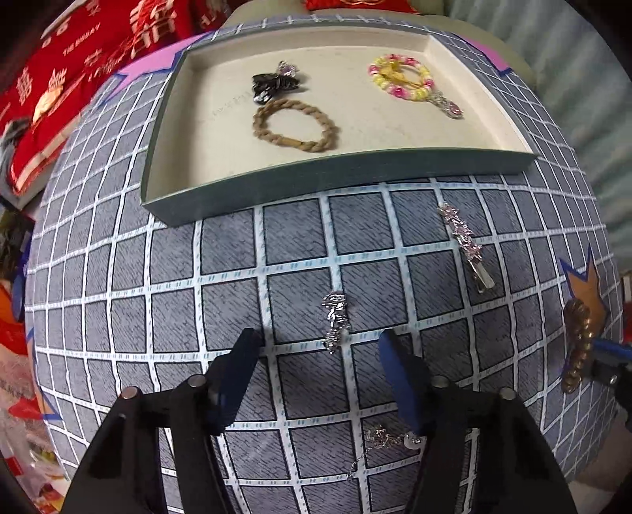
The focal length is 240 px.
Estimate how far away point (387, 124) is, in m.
0.142
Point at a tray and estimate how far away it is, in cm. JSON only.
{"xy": [335, 169], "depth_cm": 10.5}
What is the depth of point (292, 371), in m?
0.111
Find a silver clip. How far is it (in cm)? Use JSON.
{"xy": [335, 320], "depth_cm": 11.7}
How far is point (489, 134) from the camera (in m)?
0.147
